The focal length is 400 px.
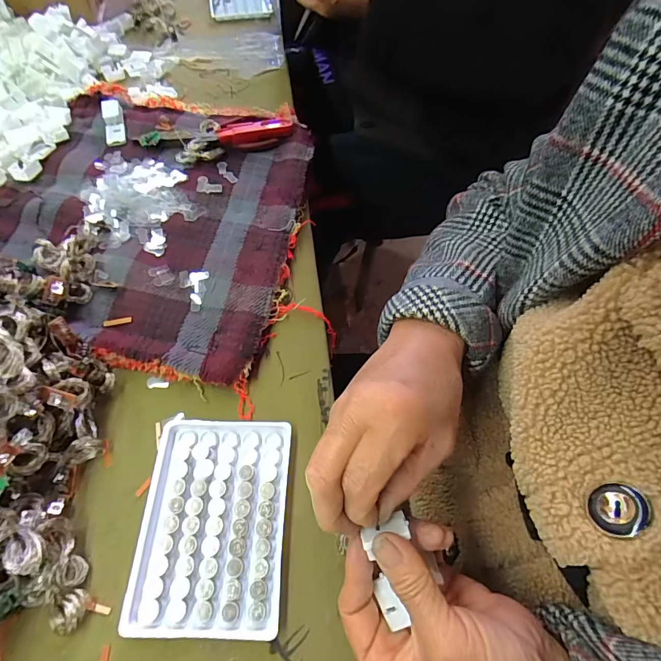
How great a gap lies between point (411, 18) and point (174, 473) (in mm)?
570

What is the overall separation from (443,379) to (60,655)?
0.908 feet

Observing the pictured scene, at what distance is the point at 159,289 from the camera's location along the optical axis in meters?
0.348

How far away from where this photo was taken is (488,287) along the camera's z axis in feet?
0.945

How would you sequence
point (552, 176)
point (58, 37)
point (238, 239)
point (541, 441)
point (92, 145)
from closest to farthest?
point (541, 441) → point (552, 176) → point (238, 239) → point (92, 145) → point (58, 37)

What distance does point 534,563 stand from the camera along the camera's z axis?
271 mm

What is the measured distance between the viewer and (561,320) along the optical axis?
0.202 m

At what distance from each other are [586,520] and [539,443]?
0.122ft

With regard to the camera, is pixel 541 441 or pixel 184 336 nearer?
pixel 541 441

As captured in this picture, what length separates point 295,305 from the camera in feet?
1.159

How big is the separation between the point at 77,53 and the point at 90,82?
0.219 ft

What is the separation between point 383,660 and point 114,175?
460 mm

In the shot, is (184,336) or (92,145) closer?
(184,336)

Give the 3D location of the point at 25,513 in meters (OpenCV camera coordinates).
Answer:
(-0.193, 0.116, 0.255)

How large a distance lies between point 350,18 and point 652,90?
506mm

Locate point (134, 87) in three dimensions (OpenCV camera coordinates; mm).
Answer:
(-244, -303, 500)

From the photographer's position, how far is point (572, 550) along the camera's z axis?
0.179m

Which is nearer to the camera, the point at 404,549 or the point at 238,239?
the point at 404,549

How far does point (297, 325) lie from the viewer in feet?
1.152

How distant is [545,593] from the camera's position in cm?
26.6

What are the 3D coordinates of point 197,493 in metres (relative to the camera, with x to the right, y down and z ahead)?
(-0.090, 0.111, 0.273)

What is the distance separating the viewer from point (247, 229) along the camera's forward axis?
1.254 ft

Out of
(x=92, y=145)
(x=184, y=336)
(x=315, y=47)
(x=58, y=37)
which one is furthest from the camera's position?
(x=315, y=47)
